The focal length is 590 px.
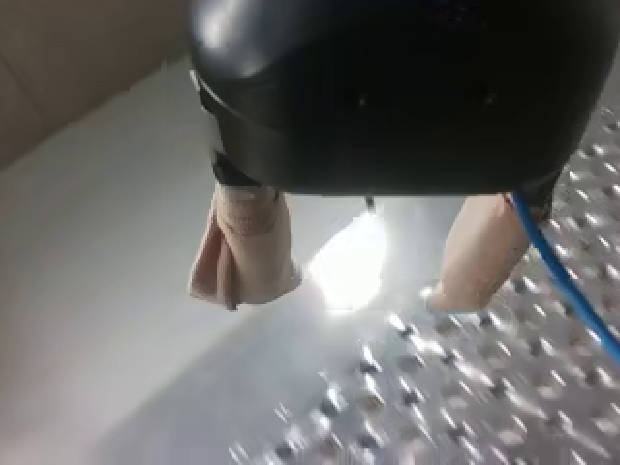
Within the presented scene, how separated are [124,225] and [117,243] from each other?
65 mm

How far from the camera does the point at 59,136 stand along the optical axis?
2171mm

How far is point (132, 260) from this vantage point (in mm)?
1478

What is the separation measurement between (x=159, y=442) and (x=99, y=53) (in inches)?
90.02

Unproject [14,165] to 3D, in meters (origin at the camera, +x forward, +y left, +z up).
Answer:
(2.107, 1.023, 0.231)

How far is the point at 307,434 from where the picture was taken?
194 mm

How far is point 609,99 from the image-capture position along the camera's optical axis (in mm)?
275

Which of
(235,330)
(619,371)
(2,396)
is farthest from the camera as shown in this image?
(2,396)

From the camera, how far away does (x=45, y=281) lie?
1.514 metres

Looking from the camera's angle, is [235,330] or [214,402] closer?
[214,402]

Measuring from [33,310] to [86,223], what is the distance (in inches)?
12.47

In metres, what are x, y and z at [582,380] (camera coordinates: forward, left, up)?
(0.178, -0.084, -0.046)

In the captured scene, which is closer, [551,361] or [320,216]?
[551,361]

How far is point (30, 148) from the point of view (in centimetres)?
220.7

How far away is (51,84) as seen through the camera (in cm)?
218.3

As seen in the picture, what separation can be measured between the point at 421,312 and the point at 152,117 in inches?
77.81

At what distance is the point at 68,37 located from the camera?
2.164m
